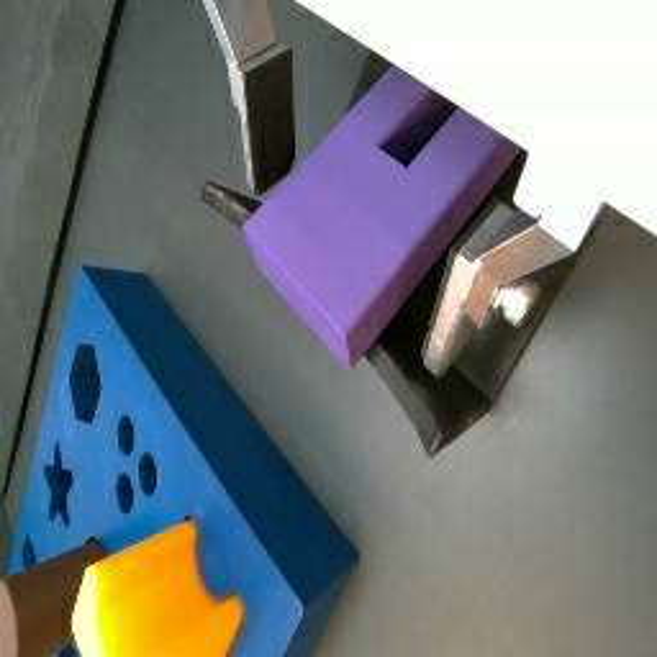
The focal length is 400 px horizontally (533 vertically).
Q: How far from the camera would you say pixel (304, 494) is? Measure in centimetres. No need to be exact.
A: around 22cm
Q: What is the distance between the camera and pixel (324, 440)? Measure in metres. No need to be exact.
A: around 0.22m
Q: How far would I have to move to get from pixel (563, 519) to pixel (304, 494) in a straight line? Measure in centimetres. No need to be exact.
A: around 12cm
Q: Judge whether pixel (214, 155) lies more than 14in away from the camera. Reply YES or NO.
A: NO
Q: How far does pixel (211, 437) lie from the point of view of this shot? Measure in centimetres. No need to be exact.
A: around 22cm
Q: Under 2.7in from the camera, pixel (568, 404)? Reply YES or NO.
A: NO
